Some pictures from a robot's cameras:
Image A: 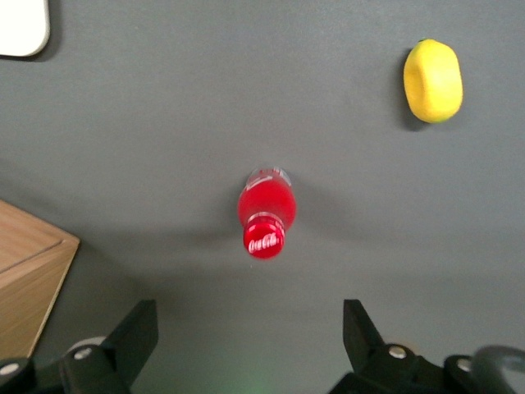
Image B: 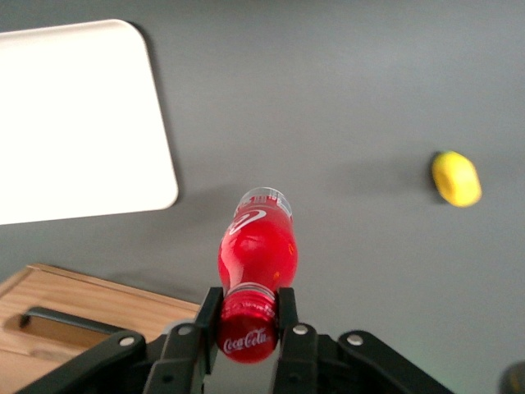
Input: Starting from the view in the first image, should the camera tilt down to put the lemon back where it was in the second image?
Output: No.
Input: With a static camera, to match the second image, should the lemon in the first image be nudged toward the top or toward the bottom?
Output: Toward the bottom.
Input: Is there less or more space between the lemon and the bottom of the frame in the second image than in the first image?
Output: Less.
